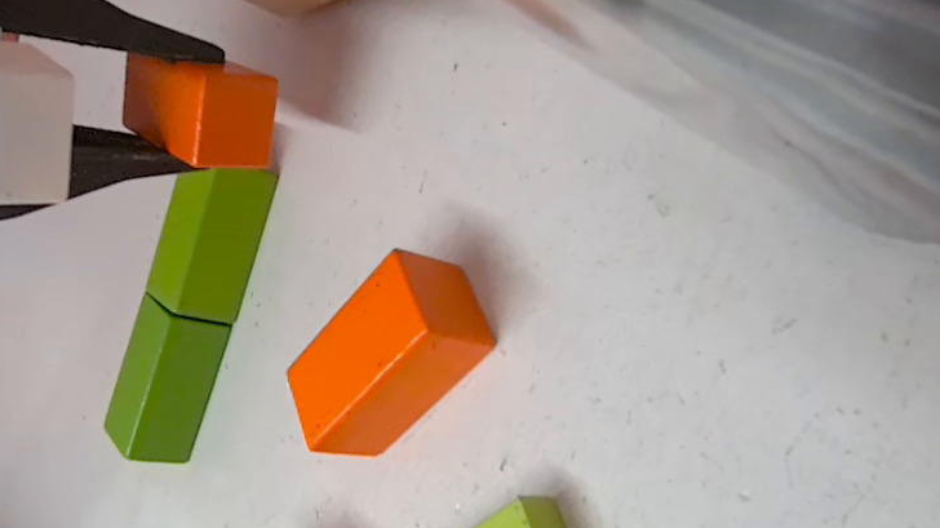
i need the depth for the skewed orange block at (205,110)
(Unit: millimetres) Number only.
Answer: 285
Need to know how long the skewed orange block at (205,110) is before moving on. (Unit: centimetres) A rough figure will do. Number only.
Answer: 6
